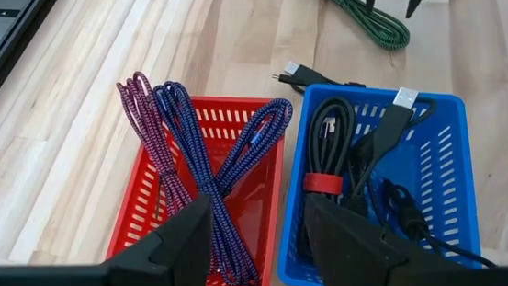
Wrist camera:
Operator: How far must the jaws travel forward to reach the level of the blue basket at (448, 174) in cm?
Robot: about 10 centimetres
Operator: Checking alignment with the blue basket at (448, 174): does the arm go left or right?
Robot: right
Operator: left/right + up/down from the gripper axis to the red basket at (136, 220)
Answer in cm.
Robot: 9 centimetres to the left / 7 centimetres down
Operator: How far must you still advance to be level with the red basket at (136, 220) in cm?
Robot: about 10 centimetres
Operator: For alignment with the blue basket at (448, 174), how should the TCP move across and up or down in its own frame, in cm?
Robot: 14 centimetres to the right / 3 centimetres down
